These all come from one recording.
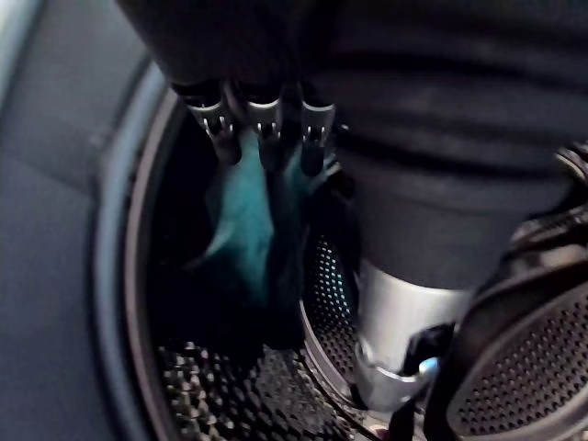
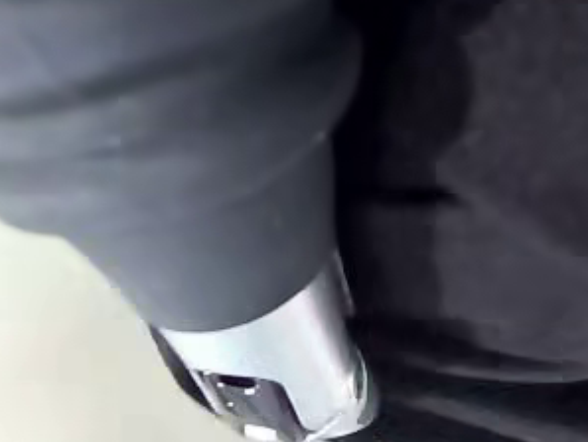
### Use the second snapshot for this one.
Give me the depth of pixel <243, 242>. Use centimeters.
6.3 cm

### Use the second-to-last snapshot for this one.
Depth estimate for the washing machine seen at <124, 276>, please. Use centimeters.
19.9 cm

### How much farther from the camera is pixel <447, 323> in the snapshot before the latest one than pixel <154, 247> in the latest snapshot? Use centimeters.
5.3 cm

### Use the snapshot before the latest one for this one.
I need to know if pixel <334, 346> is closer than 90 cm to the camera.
yes

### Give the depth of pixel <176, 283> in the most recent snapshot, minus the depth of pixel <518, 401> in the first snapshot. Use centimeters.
-30.6 cm

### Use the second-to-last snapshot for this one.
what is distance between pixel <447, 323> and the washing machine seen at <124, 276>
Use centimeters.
20.5 cm

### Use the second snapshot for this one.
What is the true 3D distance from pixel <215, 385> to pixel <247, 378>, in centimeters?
0.5 cm

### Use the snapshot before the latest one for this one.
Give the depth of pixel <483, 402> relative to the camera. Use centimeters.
38.5 cm

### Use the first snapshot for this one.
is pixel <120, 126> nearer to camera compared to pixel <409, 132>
no

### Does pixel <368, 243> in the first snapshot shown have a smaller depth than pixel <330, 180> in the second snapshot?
no

